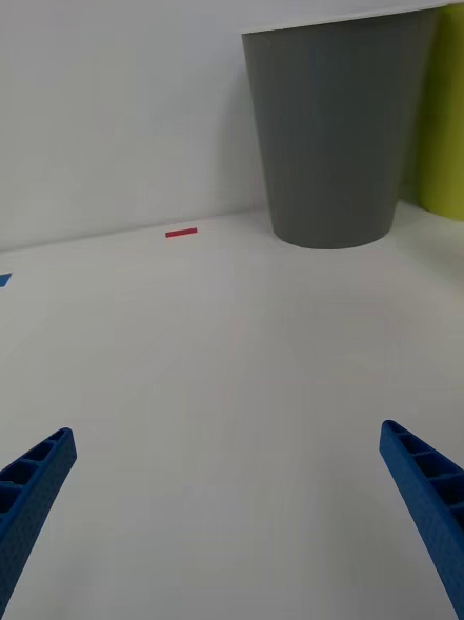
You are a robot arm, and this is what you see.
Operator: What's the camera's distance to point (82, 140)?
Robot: That's 0.561 meters.
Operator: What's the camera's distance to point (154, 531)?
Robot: That's 0.232 meters.
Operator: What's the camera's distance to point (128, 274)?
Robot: That's 0.515 meters.
